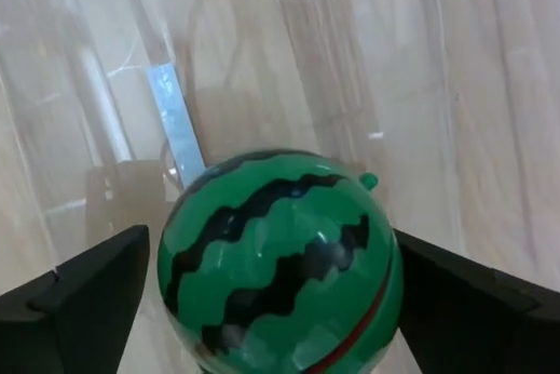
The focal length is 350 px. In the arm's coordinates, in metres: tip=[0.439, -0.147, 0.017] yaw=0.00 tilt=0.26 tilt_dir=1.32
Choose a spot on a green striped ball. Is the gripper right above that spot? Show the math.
Green striped ball: pixel (276, 270)
Spot straight below the gripper: (262, 243)
Offset right in the picture ≈ -0.003 m
Offset up in the picture ≈ 0.005 m (measured parallel to the ground, though from here the point appears below the landing spot)
Picture right, in the arm's axes = (cos(yaw), sin(yaw)) = (cos(0.00), sin(0.00)) = (1.000, 0.000)
Picture up, in the arm's axes = (-sin(yaw), cos(yaw)) = (0.000, 1.000)
Move = offset right * picture right + offset up * picture up = -0.003 * (1.000, 0.000) + 0.005 * (0.000, 1.000) = (-0.003, 0.005) m
Goal = tip + move = (0.439, -0.147) + (-0.003, 0.005) = (0.436, -0.142) m
Length of the move = sqrt((-0.003)^2 + 0.005^2) = 0.006 m
Lined up (within 0.02 m)? 0.006 < 0.02, so yes
